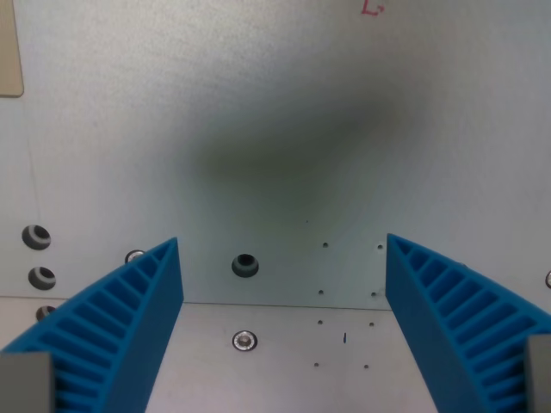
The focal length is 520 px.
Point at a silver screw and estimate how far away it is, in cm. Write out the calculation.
Pixel: (245, 341)
Edge pixels: (232, 340), (256, 340)
Span in the image = 256 - 232 = 24 px
True span ≈ 1.5 cm
Distance = focal length * true span / span in the image = 520 * 1.5 / 24 = 32.5 cm
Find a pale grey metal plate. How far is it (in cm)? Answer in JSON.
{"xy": [284, 129], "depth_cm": 26.3}
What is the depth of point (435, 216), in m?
0.285
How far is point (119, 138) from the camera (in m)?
0.263
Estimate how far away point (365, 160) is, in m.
0.270
